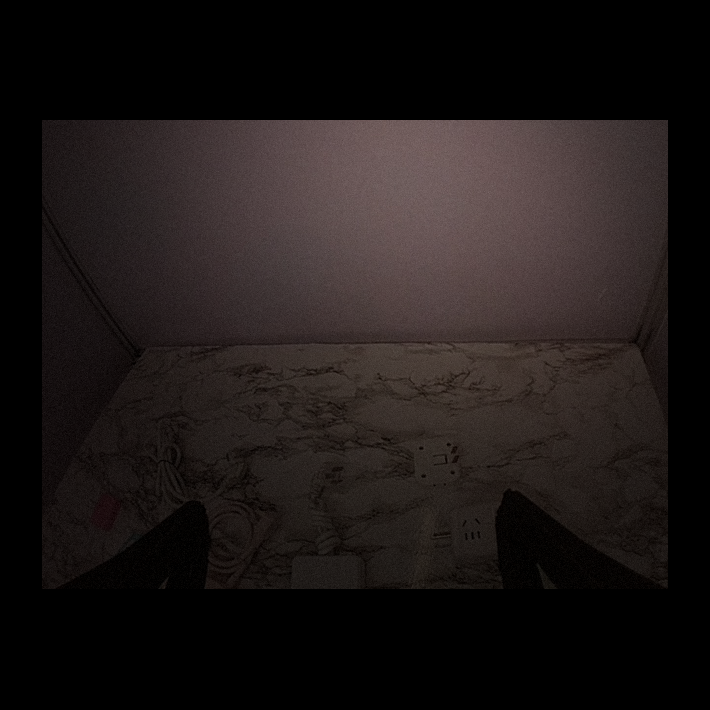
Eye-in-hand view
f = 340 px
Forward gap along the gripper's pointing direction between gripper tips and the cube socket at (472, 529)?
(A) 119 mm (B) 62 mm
A
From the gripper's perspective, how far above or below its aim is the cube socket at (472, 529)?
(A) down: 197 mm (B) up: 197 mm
A
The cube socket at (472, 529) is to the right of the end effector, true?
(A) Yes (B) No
A
